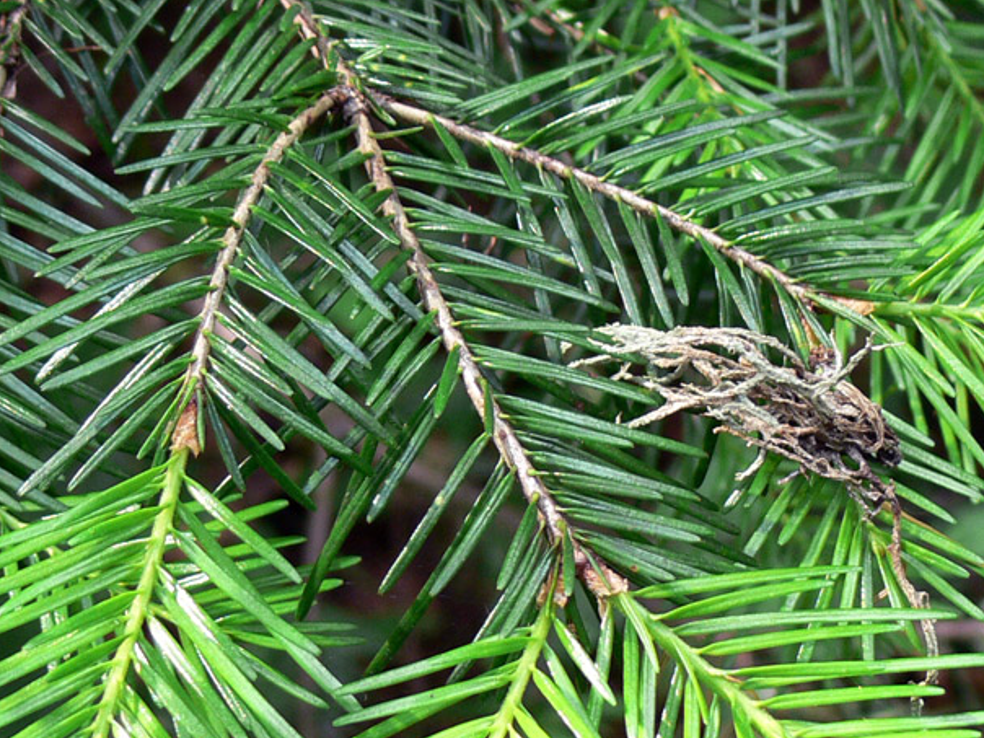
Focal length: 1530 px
Question: Can you tell how far the dried lichen clump at [764, 399] is from the camera? Measure in centimetres.
Answer: approx. 17.9 centimeters

